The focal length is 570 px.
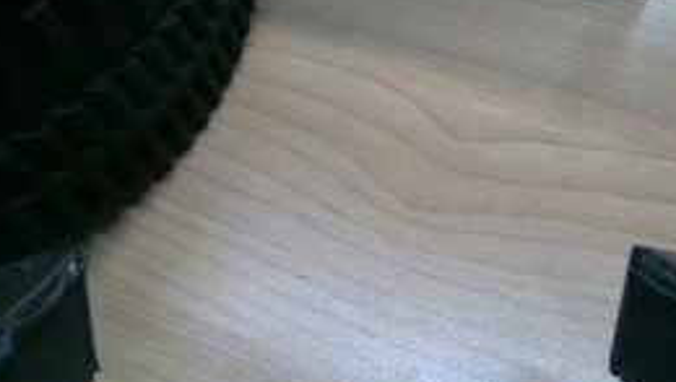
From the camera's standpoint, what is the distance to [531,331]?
127 millimetres

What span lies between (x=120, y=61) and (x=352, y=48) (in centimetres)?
7.3

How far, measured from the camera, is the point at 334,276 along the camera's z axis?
0.448 ft

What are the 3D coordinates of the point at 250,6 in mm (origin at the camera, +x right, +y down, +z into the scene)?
(-28, -59, 184)

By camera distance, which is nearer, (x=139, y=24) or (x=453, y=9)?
(x=139, y=24)

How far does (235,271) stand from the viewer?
13.8 cm

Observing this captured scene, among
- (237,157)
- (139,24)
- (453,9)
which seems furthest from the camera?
(453,9)

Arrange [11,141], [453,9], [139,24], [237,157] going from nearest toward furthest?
[11,141] → [139,24] → [237,157] → [453,9]

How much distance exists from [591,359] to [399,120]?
78mm

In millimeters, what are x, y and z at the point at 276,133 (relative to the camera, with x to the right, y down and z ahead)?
(-18, -16, 162)

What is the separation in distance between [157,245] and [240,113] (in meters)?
0.047

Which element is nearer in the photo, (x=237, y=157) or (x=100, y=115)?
(x=100, y=115)

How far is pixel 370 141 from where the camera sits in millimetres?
158

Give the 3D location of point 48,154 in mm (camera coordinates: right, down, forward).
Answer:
(-63, -8, 120)

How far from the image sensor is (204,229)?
14.5cm

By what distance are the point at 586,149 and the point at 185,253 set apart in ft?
0.353

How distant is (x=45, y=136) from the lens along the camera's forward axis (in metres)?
0.117

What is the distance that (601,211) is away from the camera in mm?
143

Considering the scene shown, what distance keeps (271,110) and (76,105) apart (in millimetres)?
59

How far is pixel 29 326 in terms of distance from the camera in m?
0.067

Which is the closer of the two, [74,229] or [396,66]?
[74,229]

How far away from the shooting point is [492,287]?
0.437ft
